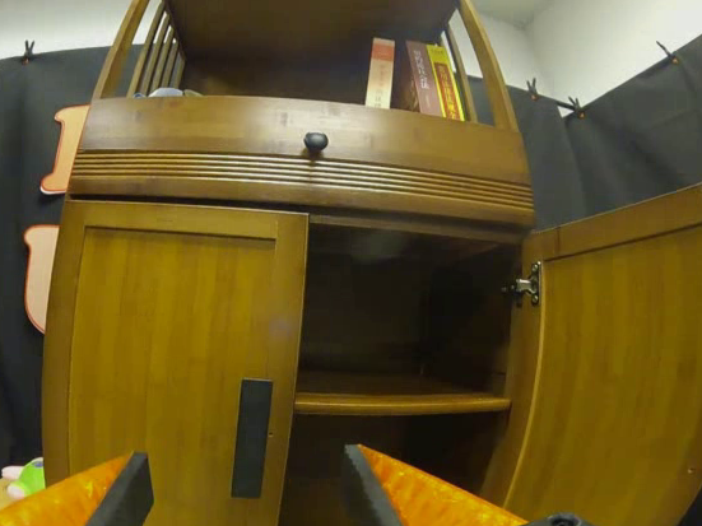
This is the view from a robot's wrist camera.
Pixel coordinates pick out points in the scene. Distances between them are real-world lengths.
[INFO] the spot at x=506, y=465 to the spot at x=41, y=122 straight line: 1333 mm
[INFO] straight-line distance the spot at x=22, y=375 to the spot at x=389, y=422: 923 mm
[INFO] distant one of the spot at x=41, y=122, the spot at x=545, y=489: The spot at x=41, y=122
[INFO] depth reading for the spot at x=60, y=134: 834 mm
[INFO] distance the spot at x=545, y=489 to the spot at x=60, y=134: 1280 mm
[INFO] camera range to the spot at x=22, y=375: 767 mm
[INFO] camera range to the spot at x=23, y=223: 791 mm
